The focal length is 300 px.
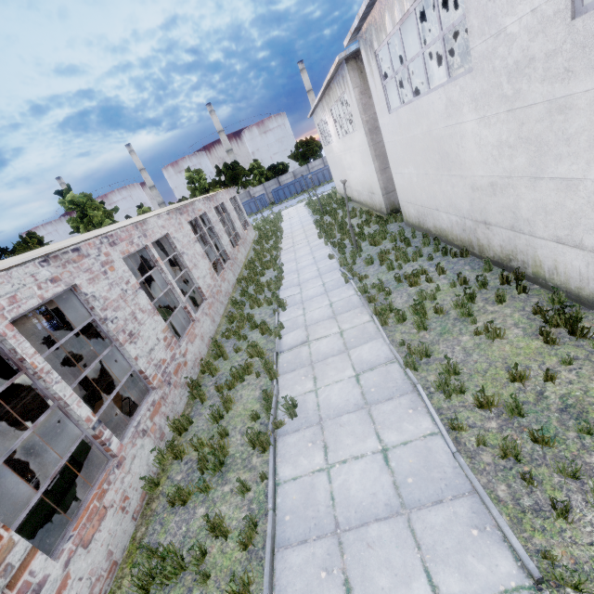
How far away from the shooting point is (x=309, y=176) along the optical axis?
23.6 metres

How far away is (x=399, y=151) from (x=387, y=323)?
791cm

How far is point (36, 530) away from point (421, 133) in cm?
1359

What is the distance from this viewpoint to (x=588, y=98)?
447 cm

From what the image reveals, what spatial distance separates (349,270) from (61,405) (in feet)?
32.4

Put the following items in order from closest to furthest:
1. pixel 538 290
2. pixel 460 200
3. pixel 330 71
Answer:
pixel 538 290 → pixel 460 200 → pixel 330 71

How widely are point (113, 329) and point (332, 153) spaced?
2472 centimetres

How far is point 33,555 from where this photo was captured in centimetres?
405

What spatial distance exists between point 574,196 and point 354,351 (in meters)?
5.28

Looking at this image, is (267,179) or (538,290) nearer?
(538,290)

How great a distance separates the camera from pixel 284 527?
4.59m

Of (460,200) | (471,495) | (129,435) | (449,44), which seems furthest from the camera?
(449,44)

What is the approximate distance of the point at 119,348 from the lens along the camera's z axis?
712 centimetres

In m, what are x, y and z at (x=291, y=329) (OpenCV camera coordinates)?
(-0.17, 1.08, 10.04)

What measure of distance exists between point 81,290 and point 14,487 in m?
6.35

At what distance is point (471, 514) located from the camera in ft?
12.6

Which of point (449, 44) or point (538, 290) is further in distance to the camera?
point (449, 44)

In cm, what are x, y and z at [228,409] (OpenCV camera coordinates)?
(-173, 287, 755)

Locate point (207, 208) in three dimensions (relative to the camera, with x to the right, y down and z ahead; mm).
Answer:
(-5438, -5381, 18031)

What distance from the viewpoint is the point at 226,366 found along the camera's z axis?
957cm

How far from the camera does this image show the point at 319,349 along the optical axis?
27.4ft

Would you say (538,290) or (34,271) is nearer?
(34,271)

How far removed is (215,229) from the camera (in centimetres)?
1802
